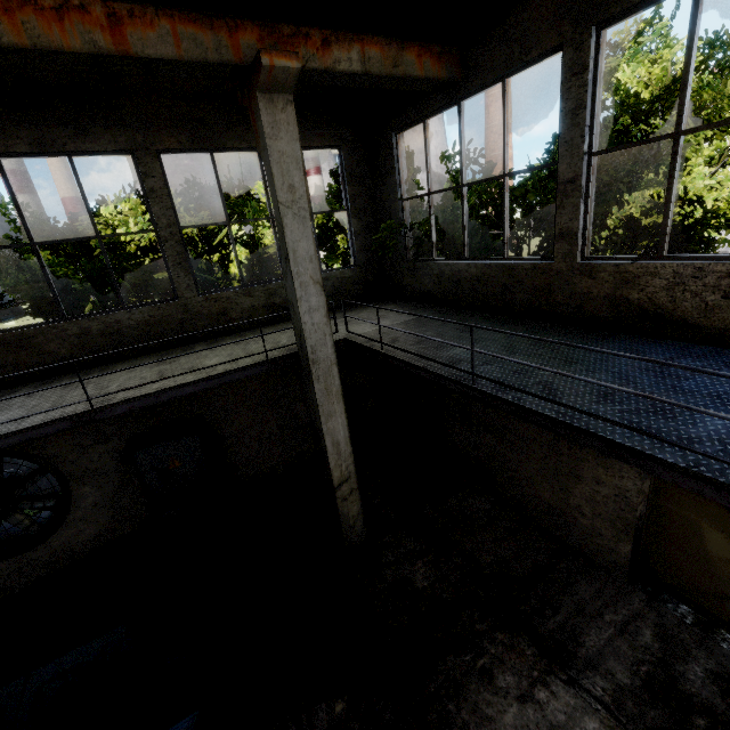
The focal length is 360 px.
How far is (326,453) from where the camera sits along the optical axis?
247 inches

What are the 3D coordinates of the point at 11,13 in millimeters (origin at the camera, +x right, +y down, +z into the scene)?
(-3249, -3239, 3359)

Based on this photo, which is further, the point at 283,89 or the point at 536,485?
the point at 536,485

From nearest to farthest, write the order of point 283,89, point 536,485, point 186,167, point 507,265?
point 283,89 < point 507,265 < point 536,485 < point 186,167

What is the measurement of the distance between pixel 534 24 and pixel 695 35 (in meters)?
1.94

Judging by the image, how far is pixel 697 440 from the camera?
2615 mm

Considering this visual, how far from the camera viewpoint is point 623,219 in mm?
10055

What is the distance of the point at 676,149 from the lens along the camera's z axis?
12.9ft

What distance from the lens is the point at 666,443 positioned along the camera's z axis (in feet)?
8.05

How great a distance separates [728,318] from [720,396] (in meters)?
1.38

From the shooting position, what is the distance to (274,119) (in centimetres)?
464

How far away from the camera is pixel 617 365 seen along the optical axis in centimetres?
394

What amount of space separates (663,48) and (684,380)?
10.9 meters

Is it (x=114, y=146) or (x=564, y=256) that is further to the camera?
(x=114, y=146)

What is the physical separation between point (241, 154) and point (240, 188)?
204ft

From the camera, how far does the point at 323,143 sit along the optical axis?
7918 mm

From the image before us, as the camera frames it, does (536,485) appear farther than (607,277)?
Yes

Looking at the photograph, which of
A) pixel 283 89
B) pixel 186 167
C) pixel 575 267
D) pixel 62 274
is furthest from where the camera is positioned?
pixel 186 167

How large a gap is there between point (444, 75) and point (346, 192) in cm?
331

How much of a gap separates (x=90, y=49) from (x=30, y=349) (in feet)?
16.2

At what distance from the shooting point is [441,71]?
565cm

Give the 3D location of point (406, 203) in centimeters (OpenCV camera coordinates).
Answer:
(93, -361, 817)

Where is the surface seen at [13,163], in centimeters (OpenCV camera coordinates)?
(-5570, -3187, 5778)
